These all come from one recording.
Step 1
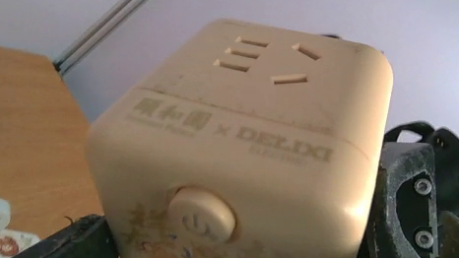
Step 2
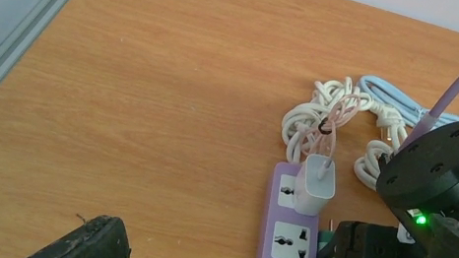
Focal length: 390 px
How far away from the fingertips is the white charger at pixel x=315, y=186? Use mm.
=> 247
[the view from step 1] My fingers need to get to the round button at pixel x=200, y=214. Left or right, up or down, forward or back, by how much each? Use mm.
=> 14 to the left / 21 up / 14 back
